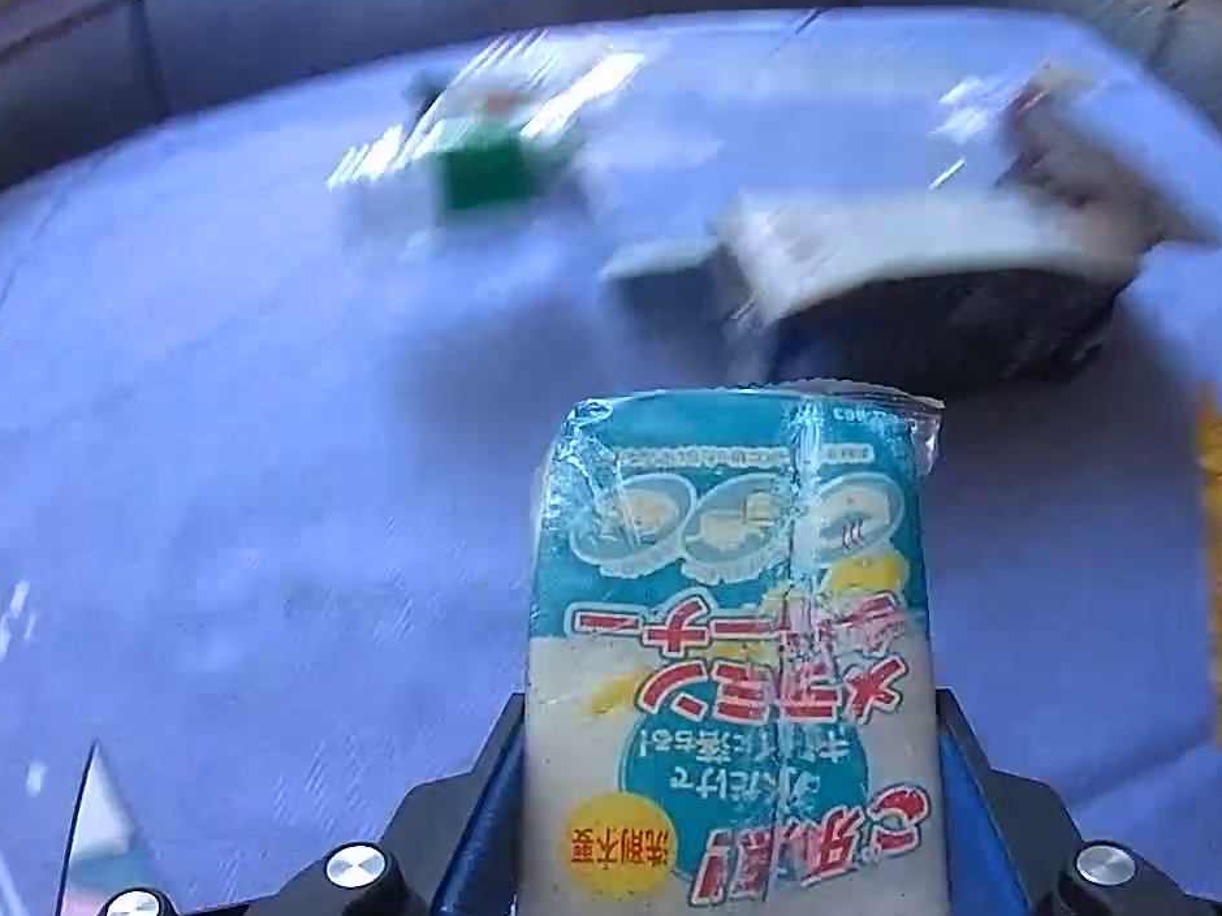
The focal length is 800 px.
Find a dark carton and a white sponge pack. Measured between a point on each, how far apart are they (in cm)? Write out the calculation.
Dark carton: pixel (935, 302), depth ≈ 19.9 cm
White sponge pack: pixel (739, 666), depth ≈ 10.8 cm
Offset in the image plane ≈ 9.2 cm
Depth offset = 19.9 - 10.8 = 9.1 cm
Straight-line distance = √(offset in the image plane² + depth offset²) = √(9.2² + 9.1²) = 12.9 cm
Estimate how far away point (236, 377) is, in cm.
21.4
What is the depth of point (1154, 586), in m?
0.21
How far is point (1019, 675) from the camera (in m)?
0.19
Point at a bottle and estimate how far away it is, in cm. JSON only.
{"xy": [479, 159], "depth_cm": 19.7}
